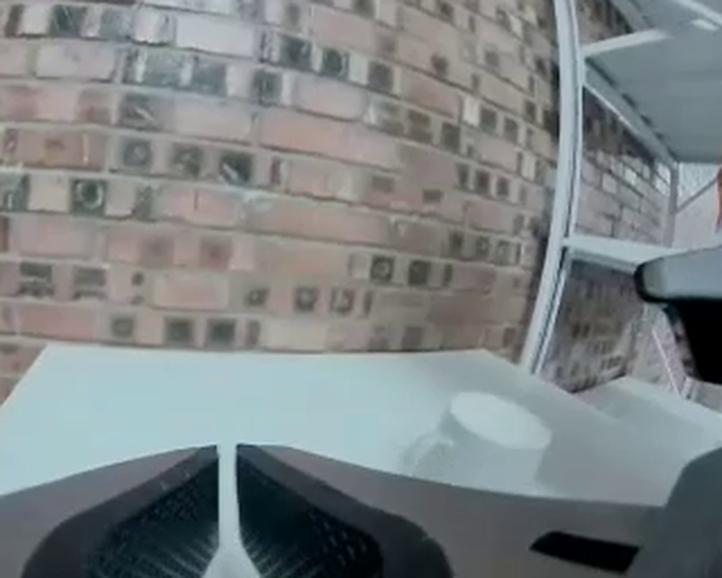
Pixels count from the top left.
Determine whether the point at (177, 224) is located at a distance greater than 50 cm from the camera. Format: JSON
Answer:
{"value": false}
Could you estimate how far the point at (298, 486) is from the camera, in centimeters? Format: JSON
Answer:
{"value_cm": 7.9}
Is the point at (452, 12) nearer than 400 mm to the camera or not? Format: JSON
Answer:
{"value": false}
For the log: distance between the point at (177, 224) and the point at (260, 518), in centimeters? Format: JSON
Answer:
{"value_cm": 40.5}
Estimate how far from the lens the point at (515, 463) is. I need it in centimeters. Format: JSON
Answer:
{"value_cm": 23.1}
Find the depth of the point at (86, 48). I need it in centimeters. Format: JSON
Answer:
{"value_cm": 27.6}
